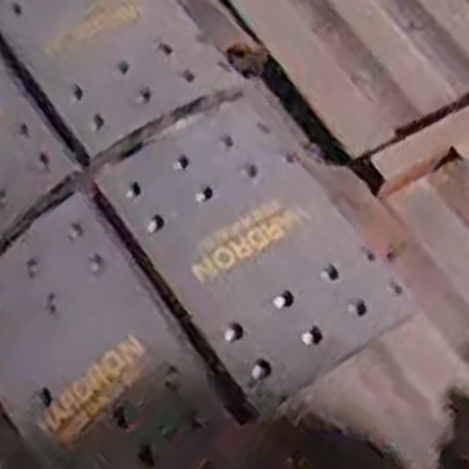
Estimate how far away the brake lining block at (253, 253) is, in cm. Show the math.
Edge pixels: (173, 125), (341, 364)
Physical size: about 20.7 cm
Size in pixels = sqrt((341 - 173)^2 + (364 - 125)^2) = 292 px
Focal length: about 980 px
Depth = focal length * physical size / size in pixels = 980 * 20.7 / 292 = 69.5 cm
